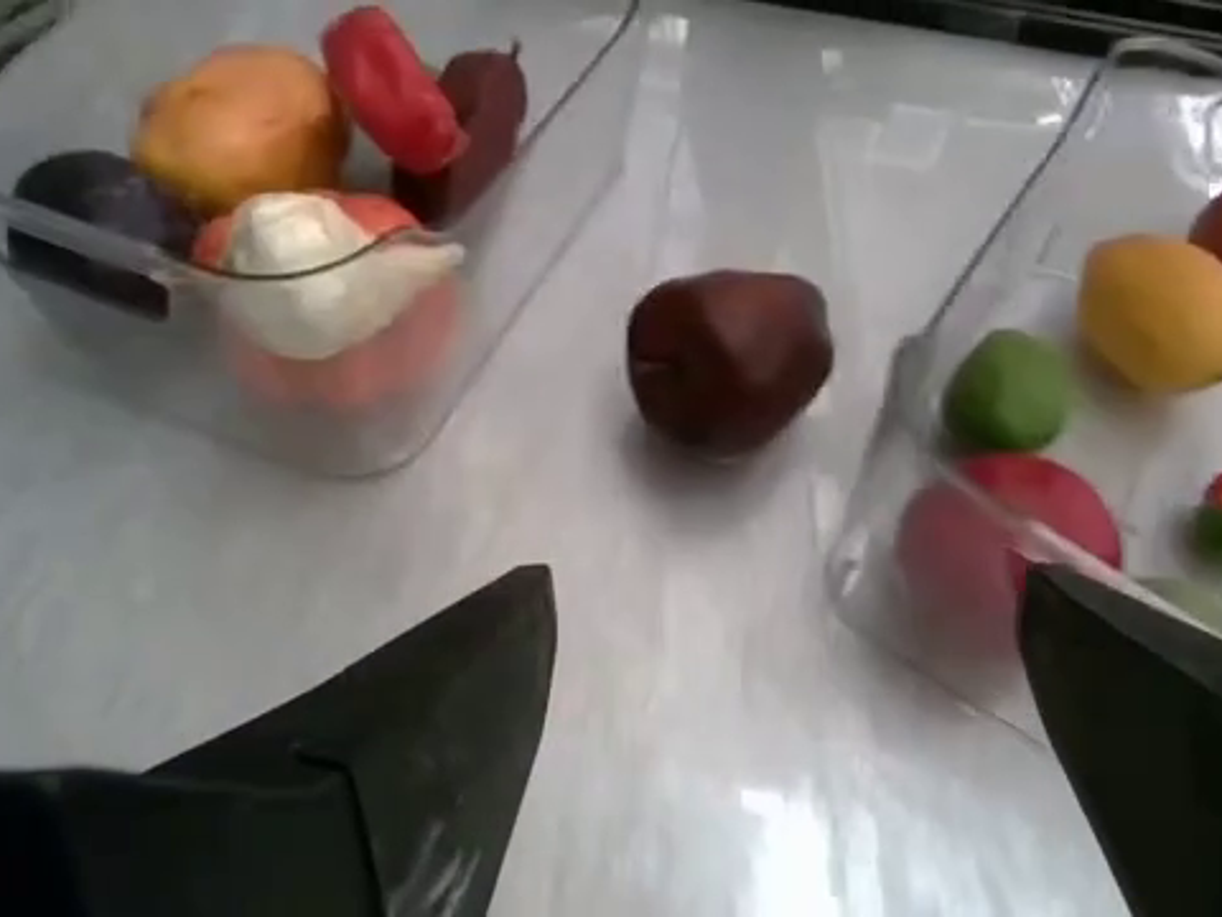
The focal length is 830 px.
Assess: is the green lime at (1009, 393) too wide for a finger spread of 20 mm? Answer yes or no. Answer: Yes.
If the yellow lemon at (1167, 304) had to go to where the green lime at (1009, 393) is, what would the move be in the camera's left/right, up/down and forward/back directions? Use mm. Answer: 79 mm to the left, 39 mm down, 44 mm back.
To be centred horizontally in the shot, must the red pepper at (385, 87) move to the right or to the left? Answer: Right.
